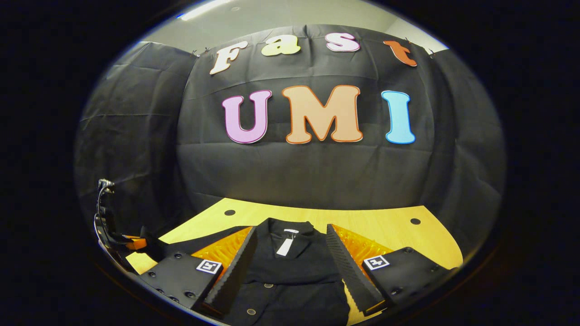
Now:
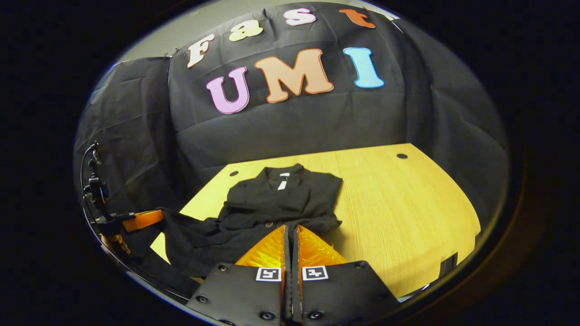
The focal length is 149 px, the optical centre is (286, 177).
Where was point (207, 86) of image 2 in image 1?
[224, 103]
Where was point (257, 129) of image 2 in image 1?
[266, 168]
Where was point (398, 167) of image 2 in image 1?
[411, 234]
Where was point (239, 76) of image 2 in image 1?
[261, 101]
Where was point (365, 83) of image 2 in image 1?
[396, 137]
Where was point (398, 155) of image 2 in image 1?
[411, 220]
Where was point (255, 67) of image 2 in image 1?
[282, 94]
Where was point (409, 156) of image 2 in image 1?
[422, 221]
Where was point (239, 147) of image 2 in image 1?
[241, 183]
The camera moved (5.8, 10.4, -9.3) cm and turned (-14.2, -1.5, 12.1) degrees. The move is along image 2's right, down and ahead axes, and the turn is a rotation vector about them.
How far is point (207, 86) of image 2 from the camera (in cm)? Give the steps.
Match in image 1: (224, 103)
Lens distortion: too large to triangulate
Depth by eye ≈ 65.1 cm
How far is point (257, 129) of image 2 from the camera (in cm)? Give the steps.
Match in image 1: (266, 168)
Lens distortion: too large to triangulate
Depth by eye ≈ 80.2 cm
